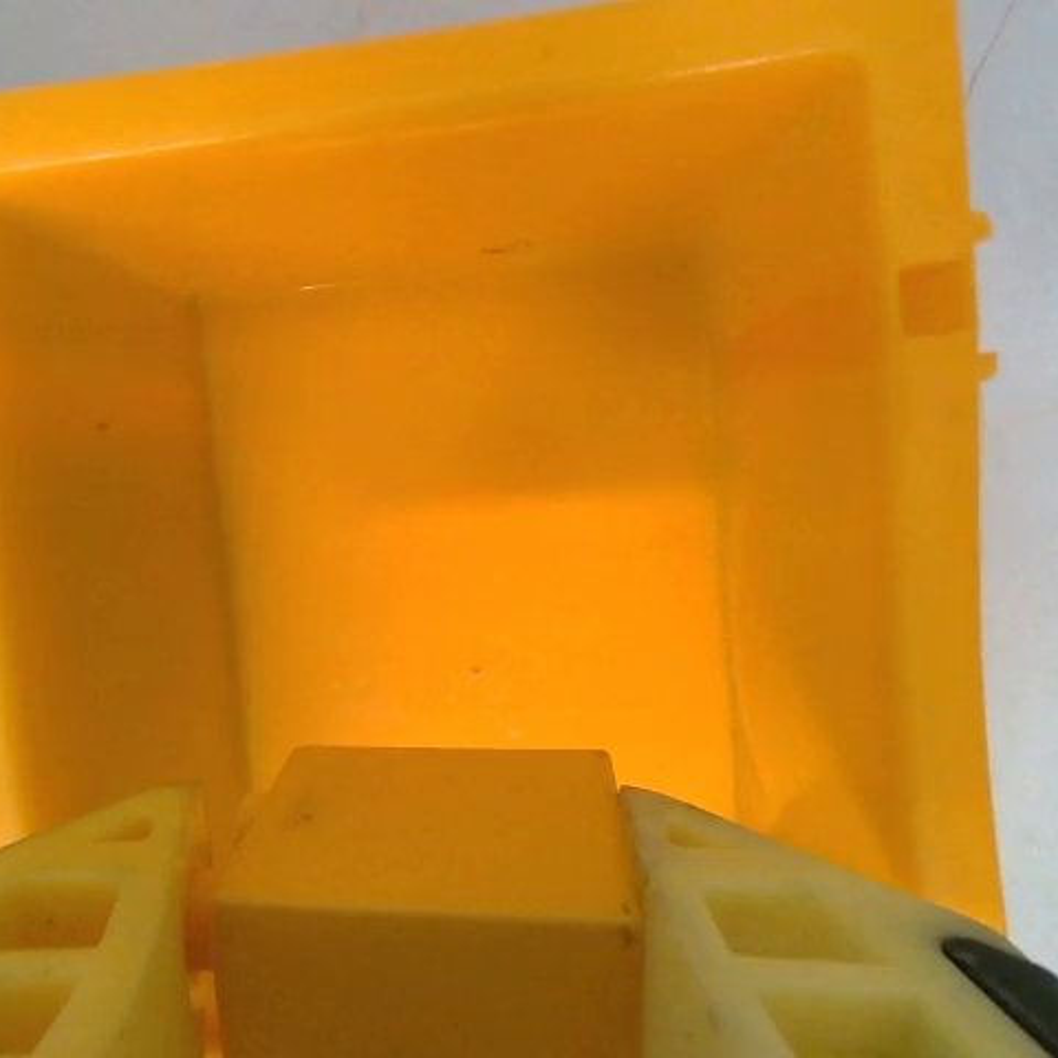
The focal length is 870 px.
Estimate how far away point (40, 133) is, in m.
0.10
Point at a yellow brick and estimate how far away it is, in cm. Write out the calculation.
Pixel: (417, 849)
Edges: (219, 902), (635, 902)
Size in the image = 635 - 219 = 416 px
Real size ≈ 3.3 cm
Depth = focal length × real size / size in the image = 870 × 3.3 / 416 = 6.9 cm
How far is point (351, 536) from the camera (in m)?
0.17
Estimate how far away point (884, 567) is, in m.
0.10
